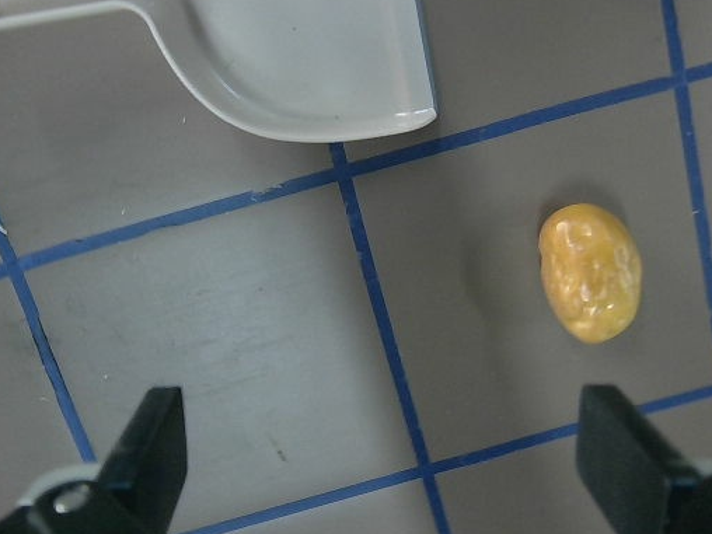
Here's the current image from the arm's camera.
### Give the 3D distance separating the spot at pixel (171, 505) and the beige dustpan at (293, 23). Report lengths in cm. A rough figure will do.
Around 36 cm

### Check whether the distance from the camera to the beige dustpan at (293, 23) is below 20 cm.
No

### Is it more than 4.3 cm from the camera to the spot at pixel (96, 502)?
Yes

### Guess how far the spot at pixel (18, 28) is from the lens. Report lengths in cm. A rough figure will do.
Around 41 cm

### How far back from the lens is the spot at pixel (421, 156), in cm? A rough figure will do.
Around 45 cm

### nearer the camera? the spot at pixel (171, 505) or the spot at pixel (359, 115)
The spot at pixel (171, 505)

